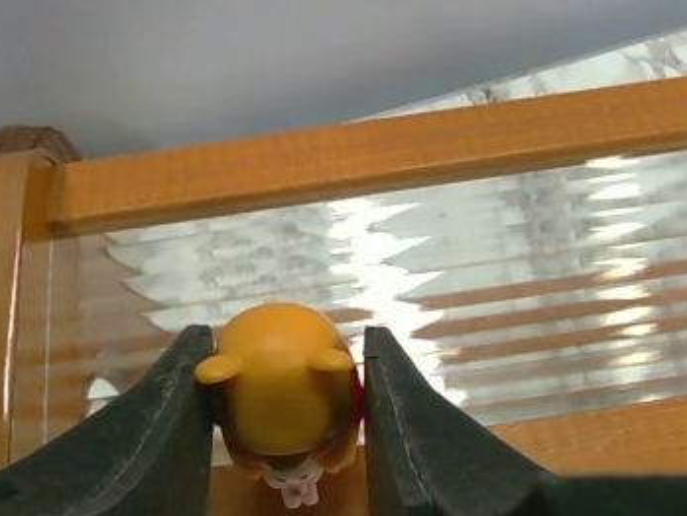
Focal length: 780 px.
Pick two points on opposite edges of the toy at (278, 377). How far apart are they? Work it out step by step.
Physical span ≈ 3.2 cm
Opposite edges: (249, 309), (321, 475)
Apparent span = √((321 - 249)² + (475 - 309)²) = 181 px
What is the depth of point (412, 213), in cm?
19.8
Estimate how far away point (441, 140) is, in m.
0.202
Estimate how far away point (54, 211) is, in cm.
19.7
